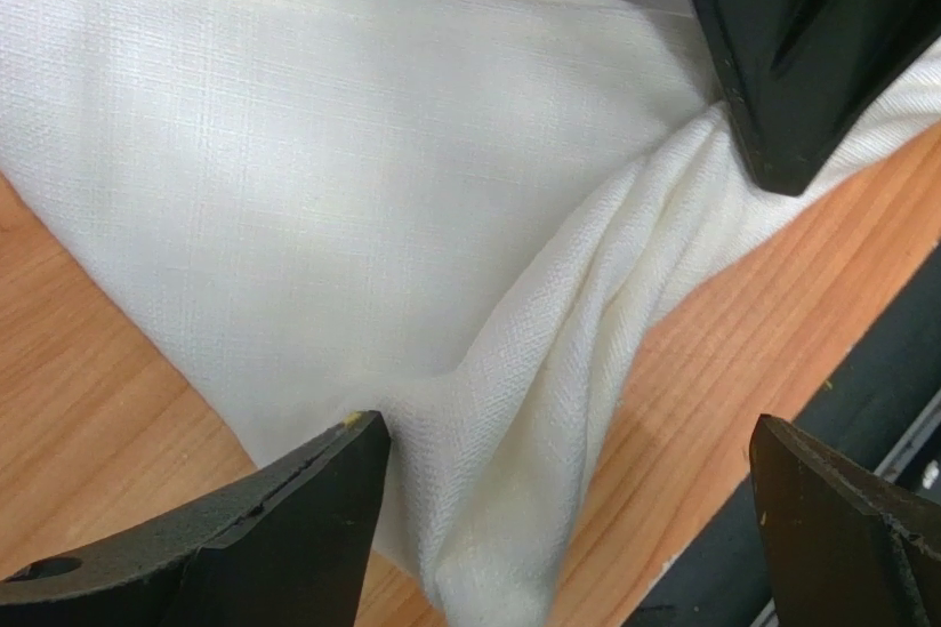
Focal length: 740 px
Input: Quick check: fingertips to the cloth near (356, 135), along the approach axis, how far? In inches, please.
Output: 2.7 in in the pointing direction.
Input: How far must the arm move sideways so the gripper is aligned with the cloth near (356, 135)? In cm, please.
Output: Maybe 5.0 cm to the left.
